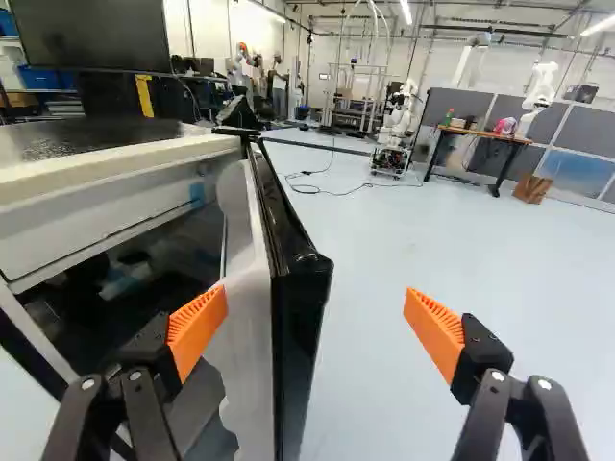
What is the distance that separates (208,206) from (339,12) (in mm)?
9096

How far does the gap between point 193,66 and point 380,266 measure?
259.48 inches

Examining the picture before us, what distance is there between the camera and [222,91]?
5506 mm

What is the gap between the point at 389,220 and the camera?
2.12 meters

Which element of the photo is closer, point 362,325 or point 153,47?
point 362,325

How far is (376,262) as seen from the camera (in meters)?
1.54

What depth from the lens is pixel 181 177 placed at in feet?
1.56

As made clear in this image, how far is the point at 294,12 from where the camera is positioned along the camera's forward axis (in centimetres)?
685.4

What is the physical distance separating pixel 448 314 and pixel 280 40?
30.708 ft

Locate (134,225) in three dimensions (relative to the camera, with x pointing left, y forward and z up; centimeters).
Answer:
(33.6, 41.7, 2.7)

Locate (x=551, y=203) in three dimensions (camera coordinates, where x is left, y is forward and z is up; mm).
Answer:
(-3170, 3047, 503)

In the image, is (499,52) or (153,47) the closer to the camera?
(153,47)

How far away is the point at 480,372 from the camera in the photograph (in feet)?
0.36

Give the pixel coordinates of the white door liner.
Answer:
(248,336)

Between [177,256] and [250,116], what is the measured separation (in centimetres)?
523.7

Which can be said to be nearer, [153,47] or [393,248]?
[393,248]

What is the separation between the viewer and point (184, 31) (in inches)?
190.54

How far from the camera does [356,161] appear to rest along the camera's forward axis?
389.1 centimetres
